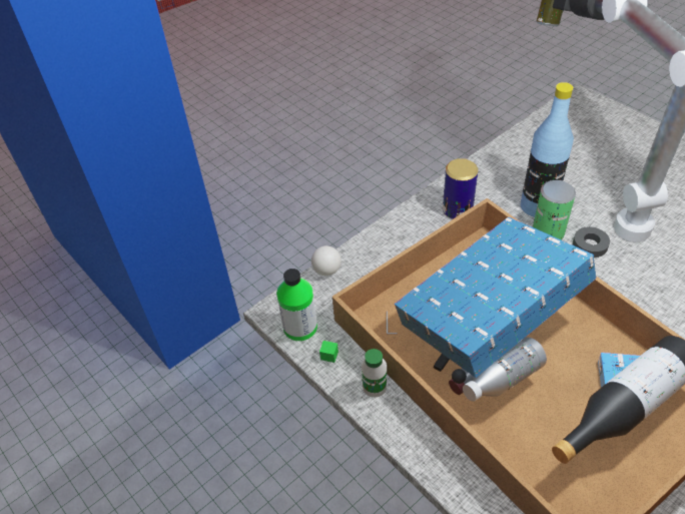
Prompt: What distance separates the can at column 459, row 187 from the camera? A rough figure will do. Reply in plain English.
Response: About 5 feet from the camera.

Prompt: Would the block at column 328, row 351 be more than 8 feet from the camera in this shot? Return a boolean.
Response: False

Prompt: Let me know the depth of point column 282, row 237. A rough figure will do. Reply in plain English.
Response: The camera is 9 feet from point column 282, row 237.

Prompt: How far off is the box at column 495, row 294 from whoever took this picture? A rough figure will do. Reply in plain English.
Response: Maybe 4 feet.

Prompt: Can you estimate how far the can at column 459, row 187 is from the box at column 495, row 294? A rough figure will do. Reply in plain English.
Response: Best guess: 1 foot.

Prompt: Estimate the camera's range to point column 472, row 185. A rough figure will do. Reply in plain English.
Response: 5 feet.

